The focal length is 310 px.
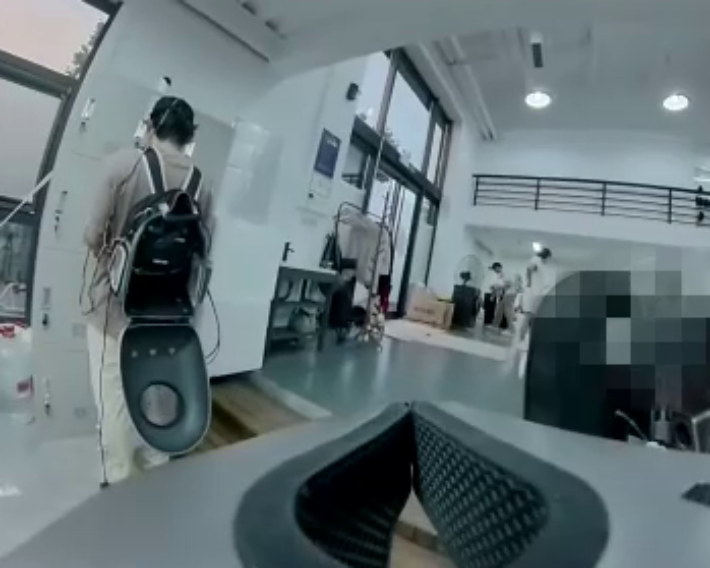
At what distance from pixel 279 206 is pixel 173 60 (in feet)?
4.749

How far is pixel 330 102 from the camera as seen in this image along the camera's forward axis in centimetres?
295.9

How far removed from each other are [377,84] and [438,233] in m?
3.321

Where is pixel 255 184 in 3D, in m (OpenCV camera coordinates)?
(-0.715, -0.691, 2.084)

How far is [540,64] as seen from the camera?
153.01 inches

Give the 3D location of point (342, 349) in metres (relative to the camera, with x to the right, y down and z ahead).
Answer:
(-0.134, 0.684, 3.226)

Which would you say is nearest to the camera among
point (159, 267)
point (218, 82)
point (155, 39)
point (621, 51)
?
point (159, 267)

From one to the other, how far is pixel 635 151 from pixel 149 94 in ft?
25.698

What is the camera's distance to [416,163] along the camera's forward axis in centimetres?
545.8

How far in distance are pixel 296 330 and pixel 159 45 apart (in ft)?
8.227

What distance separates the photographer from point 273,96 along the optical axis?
2.401 metres

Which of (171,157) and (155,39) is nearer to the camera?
(171,157)

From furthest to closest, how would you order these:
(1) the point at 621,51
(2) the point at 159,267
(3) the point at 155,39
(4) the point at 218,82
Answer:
(1) the point at 621,51 → (4) the point at 218,82 → (3) the point at 155,39 → (2) the point at 159,267

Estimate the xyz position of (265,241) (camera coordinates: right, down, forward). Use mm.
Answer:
(-624, -290, 2110)

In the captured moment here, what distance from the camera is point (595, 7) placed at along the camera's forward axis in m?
0.895

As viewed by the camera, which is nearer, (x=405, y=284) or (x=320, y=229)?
(x=320, y=229)

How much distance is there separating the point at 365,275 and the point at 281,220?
135.1 cm

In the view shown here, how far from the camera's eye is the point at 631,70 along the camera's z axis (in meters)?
3.307

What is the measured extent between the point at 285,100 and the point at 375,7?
3.915 feet

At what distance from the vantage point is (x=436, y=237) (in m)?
6.365

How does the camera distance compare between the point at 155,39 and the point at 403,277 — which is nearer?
the point at 155,39

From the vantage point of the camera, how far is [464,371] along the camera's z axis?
9.750 feet

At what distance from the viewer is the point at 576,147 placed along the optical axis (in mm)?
5200
